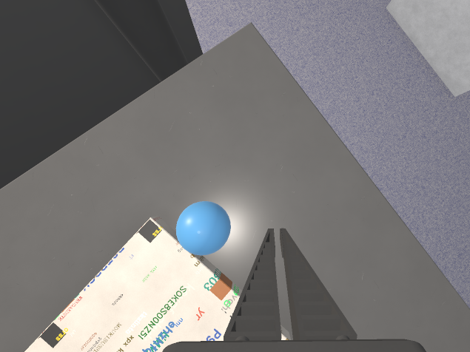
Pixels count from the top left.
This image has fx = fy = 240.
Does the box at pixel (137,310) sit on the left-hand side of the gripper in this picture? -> yes
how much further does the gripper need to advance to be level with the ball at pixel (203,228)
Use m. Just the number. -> 0.051
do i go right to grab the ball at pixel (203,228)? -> no
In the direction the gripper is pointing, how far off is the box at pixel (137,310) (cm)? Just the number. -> 4.8
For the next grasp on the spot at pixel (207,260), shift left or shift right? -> left
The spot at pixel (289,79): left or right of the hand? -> right
